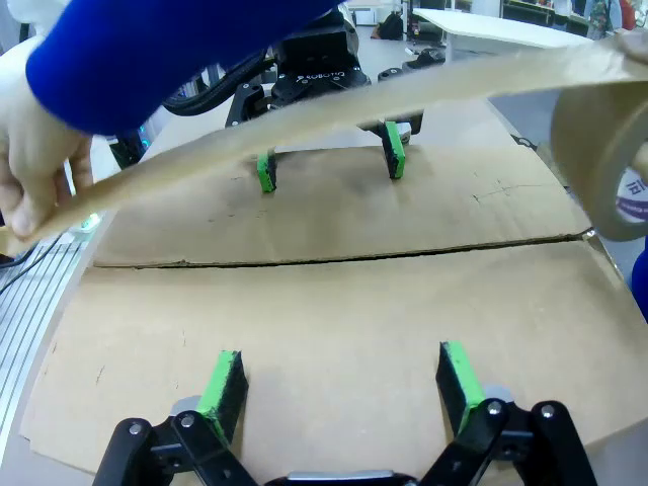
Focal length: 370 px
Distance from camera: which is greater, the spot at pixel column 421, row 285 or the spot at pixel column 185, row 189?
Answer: the spot at pixel column 185, row 189
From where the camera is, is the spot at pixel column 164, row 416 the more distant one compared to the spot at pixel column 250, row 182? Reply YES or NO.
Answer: NO
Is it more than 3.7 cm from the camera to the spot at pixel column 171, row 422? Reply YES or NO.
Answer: YES
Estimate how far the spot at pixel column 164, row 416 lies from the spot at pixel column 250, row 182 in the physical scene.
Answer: 18.2 cm
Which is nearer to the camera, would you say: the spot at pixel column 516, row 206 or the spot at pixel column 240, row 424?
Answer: the spot at pixel column 240, row 424
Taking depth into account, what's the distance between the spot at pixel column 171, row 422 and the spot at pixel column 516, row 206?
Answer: 23.9 cm
